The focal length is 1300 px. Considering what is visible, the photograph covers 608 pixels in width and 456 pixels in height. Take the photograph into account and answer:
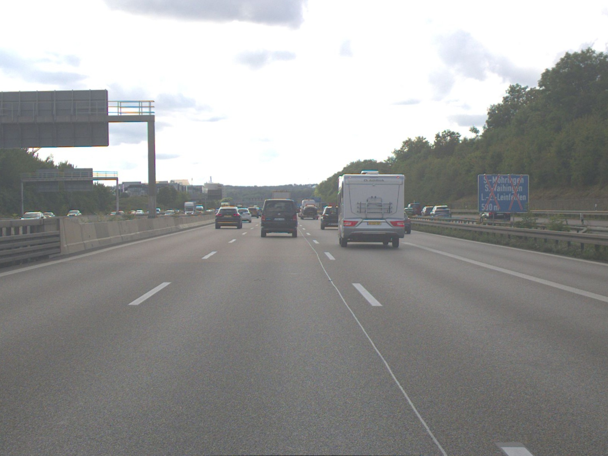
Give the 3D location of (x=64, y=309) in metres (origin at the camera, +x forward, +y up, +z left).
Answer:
(18.84, -1.17, 3.47)

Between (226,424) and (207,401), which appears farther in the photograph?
(207,401)

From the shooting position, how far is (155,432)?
889 centimetres

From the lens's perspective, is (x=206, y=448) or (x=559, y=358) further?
(x=559, y=358)

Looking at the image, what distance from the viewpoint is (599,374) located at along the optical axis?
1183cm

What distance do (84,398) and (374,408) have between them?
2.33 meters

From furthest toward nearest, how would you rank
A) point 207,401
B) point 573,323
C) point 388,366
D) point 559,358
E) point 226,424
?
point 573,323
point 559,358
point 388,366
point 207,401
point 226,424

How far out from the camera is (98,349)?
1381cm

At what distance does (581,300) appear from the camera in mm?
21453

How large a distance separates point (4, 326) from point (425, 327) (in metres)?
5.32

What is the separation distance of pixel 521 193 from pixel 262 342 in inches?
2218

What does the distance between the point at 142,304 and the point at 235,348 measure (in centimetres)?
629

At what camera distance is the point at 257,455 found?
7.98 meters

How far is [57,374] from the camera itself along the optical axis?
1184cm

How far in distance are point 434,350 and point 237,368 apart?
2.64 m

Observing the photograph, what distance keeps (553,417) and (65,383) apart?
4217mm

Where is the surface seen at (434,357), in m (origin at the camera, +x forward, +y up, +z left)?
(13.31, -1.31, -1.34)

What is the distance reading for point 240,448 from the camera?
8217 mm

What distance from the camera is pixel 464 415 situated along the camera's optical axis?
9.53 meters

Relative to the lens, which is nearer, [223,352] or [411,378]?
[411,378]

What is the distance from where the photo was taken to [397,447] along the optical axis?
8.36 metres

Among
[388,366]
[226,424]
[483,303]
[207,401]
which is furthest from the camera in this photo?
[483,303]

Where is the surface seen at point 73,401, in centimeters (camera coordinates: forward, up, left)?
(1021, -135, 181)
